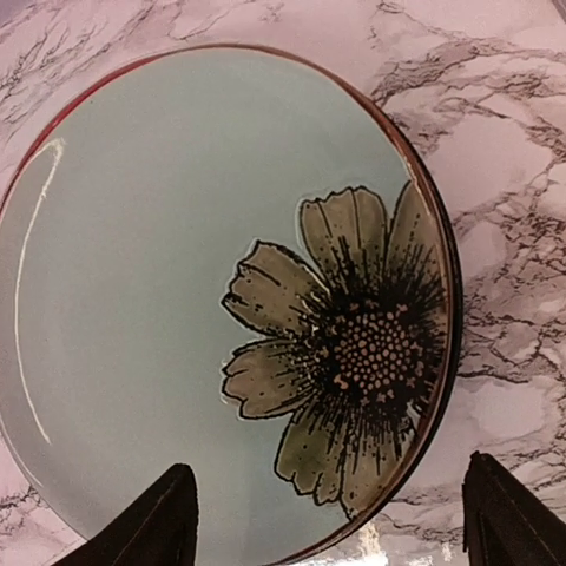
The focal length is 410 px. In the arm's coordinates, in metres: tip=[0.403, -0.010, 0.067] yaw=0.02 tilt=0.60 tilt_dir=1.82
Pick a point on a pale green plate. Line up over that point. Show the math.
Pale green plate: at (169, 296)
Spot straight below the gripper: (338, 458)
Gap right in the picture ≈ -0.066 m
Gap up in the picture ≈ 0.053 m
Picture right, in the arm's axes = (cos(yaw), sin(yaw)) = (cos(0.02), sin(0.02)) = (1.000, 0.020)
Picture up, in the arm's axes = (-sin(yaw), cos(yaw)) = (-0.020, 1.000)
Move = gap right * picture right + gap up * picture up = -0.066 * (1.000, 0.020) + 0.053 * (-0.020, 1.000) = (-0.067, 0.052) m
New position = tip + move = (0.403, -0.010) + (-0.067, 0.052) = (0.336, 0.042) m
Length of the move = sqrt((-0.067)^2 + 0.052^2) = 0.085 m
Lined up already (within 0.02 m)? 0.085 >= 0.02, so no
